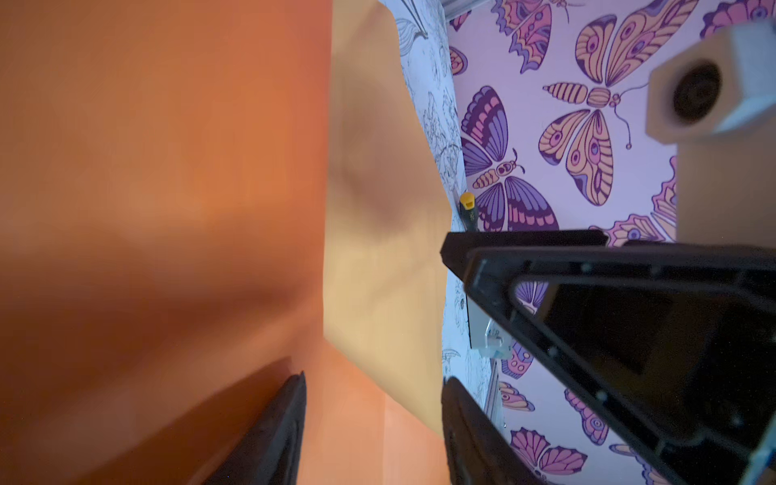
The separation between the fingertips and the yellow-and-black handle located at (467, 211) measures 397 mm.
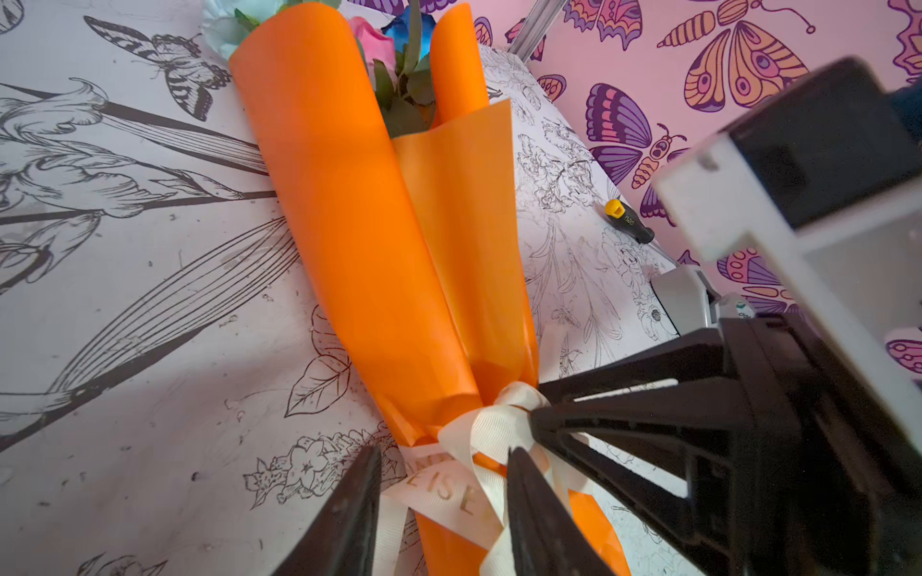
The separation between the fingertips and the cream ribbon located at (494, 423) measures 55 mm.
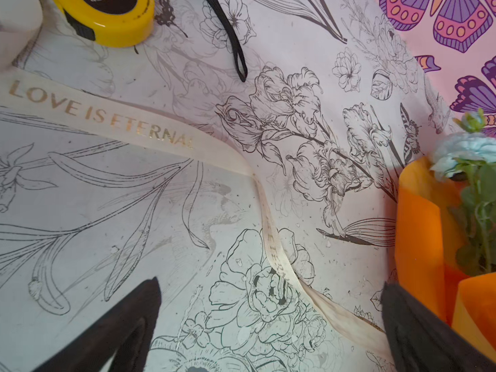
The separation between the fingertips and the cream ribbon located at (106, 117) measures 157 mm.
